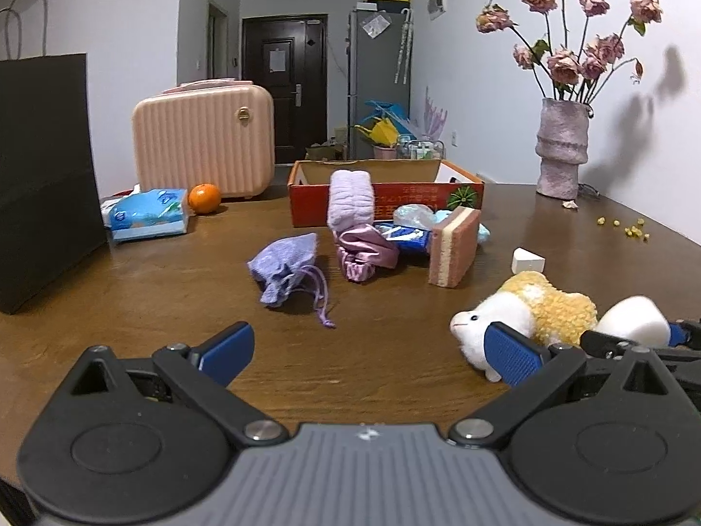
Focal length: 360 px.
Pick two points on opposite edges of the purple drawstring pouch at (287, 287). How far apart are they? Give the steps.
True span ≈ 6.9 cm
Edge pixels: (261, 293), (326, 279)
Span in the image = √((326 − 261)² + (293 − 279)²) = 66 px
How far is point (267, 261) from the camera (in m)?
0.371
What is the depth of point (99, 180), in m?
2.533
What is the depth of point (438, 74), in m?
2.301
